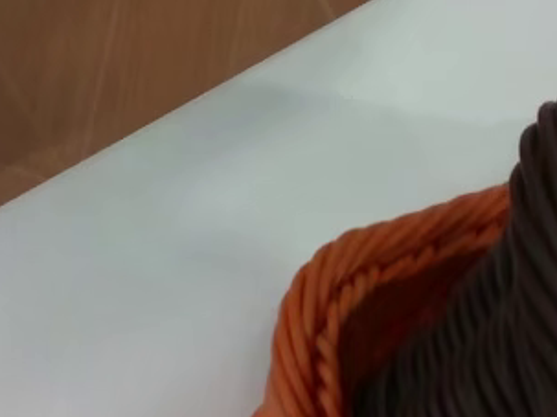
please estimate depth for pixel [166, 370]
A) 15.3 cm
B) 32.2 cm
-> B
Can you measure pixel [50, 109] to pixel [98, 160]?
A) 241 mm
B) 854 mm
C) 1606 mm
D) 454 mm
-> B
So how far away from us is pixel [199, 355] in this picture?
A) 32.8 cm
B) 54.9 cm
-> A
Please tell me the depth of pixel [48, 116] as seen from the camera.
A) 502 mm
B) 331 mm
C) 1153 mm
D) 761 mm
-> C
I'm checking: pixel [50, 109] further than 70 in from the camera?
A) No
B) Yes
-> A
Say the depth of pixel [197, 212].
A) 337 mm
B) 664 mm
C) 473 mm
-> A
